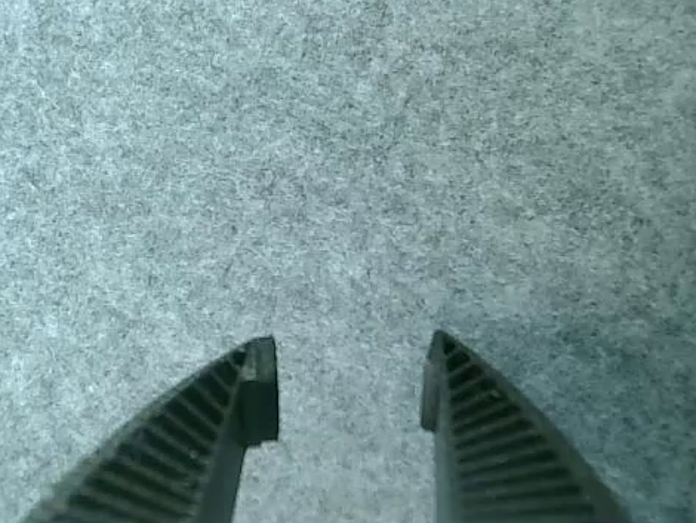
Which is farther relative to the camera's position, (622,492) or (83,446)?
(83,446)

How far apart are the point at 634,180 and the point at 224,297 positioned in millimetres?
122

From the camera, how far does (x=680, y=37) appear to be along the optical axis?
0.19 meters

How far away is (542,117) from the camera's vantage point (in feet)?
0.64

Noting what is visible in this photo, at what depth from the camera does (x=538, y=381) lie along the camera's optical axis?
18.5 centimetres

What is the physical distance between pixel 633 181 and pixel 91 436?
0.17m

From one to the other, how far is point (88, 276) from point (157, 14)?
0.291ft

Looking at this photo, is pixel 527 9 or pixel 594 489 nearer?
pixel 594 489

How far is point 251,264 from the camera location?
7.91 inches

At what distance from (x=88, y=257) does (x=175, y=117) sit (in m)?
0.05

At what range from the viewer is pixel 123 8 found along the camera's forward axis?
0.22m

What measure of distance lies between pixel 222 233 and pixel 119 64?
6.8 centimetres

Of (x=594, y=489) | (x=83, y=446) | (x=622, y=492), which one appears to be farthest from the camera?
(x=83, y=446)

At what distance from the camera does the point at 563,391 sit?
0.18 metres

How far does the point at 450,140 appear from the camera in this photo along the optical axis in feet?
0.65

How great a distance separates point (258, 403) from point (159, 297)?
9.7cm

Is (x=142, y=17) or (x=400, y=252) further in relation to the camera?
(x=142, y=17)

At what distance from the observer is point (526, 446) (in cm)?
10.0

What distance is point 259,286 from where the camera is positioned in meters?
0.20

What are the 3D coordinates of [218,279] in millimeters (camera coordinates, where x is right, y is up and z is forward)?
(-39, -5, 202)

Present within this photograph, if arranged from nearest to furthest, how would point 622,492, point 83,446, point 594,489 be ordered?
point 594,489 → point 622,492 → point 83,446

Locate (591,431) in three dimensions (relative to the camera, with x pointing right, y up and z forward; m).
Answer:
(0.064, -0.045, 0.182)

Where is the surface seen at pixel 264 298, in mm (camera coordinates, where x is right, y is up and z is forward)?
(-25, -11, 199)
